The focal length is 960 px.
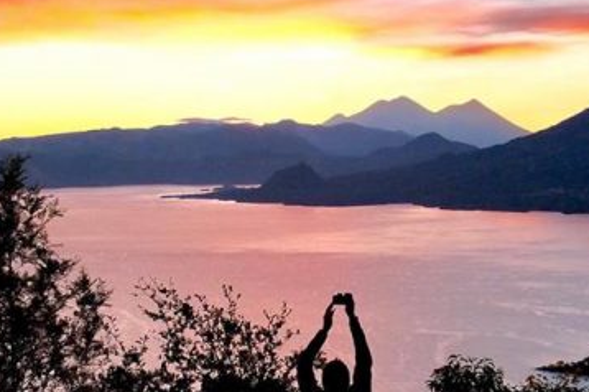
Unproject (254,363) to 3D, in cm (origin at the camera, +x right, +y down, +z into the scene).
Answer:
(-99, 413, 2388)

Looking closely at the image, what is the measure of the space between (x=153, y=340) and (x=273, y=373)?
178 ft

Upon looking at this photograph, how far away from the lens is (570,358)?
3035 inches

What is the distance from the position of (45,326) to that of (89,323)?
208cm

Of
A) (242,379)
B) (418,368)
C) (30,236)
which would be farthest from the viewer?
(418,368)

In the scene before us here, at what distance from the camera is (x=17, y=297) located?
1105 inches

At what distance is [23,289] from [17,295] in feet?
0.91

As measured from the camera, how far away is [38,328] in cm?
2872

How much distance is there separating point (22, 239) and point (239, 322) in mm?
7399

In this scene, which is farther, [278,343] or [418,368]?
[418,368]

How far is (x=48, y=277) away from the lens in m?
28.0

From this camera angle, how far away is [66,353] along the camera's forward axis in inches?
1149

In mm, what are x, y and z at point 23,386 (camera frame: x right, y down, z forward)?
(-8408, 5904, 30244)

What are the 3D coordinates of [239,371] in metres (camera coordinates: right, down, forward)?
(-1.36, 4.33, 23.88)

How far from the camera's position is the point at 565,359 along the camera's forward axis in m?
76.2

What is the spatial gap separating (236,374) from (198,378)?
116 cm

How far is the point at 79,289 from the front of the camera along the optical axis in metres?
28.8

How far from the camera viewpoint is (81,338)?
1187 inches

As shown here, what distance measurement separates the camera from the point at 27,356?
2857 cm

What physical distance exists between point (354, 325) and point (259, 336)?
16370 millimetres

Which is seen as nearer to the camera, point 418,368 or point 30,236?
point 30,236

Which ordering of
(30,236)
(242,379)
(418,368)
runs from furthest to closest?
(418,368) > (30,236) > (242,379)
